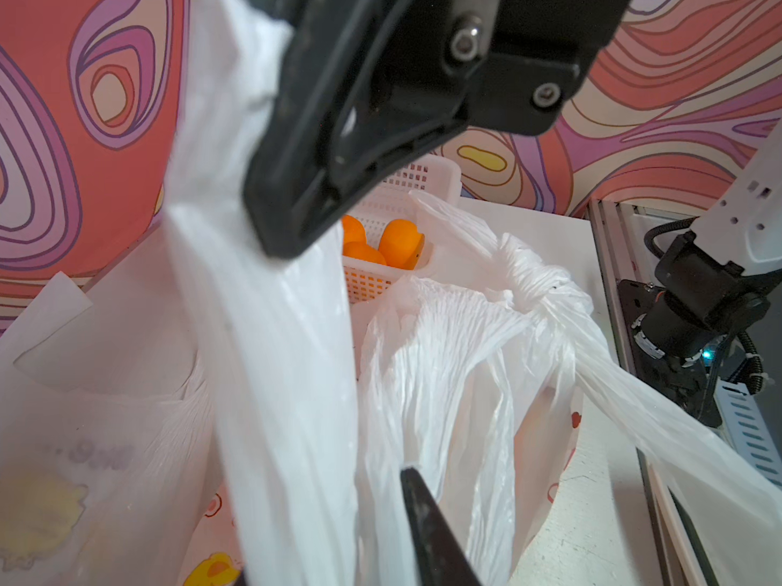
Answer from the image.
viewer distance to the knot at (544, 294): 21.8 cm
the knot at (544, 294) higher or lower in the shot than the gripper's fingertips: higher
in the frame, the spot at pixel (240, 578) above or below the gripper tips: below
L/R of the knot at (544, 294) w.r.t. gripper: right
